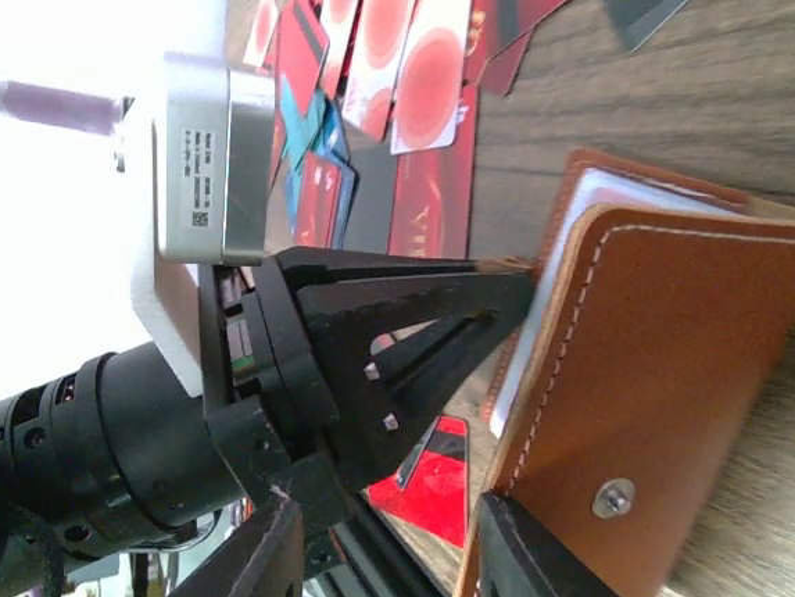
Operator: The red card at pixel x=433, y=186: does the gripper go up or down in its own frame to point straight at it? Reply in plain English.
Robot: To aim directly at the red card at pixel x=433, y=186, the end effector must shift, in its own frame, up.
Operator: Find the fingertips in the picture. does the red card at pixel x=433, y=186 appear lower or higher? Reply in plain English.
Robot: In the picture, the red card at pixel x=433, y=186 appears higher than the fingertips.
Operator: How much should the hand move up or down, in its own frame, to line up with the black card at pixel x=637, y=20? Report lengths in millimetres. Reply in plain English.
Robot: The up/down move of the end effector in its own frame that lines it up with the black card at pixel x=637, y=20 is 88 millimetres up.
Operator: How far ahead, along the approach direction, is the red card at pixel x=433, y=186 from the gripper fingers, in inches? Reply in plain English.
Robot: The along-axis distance from the fingertips to the red card at pixel x=433, y=186 works out to 7.0 inches.
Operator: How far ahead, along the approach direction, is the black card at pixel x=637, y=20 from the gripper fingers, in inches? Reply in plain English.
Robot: The along-axis distance from the fingertips to the black card at pixel x=637, y=20 works out to 4.3 inches.
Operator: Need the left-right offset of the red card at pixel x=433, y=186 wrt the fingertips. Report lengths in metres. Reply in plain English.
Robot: The left/right gap between the gripper fingers and the red card at pixel x=433, y=186 measures 0.019 metres right.
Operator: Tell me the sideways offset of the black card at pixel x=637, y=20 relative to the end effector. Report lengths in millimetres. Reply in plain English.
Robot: The lateral offset of the black card at pixel x=637, y=20 from the gripper fingertips is 71 millimetres right.
